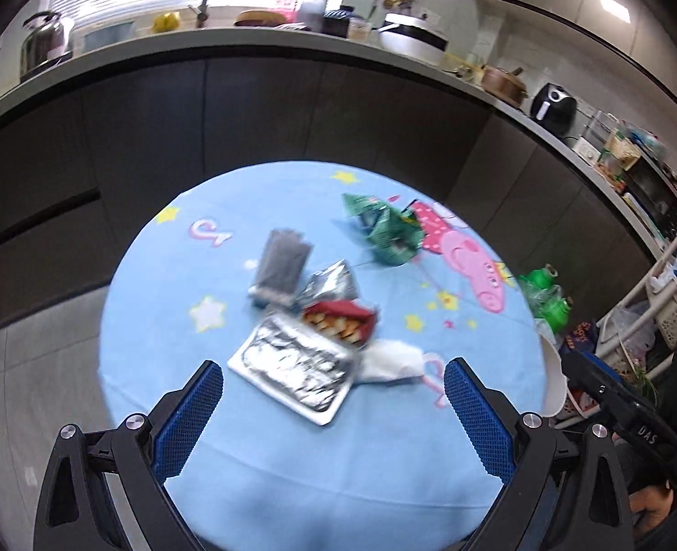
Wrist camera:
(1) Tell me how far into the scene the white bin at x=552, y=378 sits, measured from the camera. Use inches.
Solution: ~17.2 in.
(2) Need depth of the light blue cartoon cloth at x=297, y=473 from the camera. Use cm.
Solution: ~17.0 cm.
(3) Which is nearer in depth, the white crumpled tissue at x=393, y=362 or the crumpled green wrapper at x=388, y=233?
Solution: The white crumpled tissue.
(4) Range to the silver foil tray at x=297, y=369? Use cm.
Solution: ~21.3 cm.
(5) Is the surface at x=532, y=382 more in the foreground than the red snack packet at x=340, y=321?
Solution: No.
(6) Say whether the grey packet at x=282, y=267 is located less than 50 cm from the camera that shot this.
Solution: Yes.
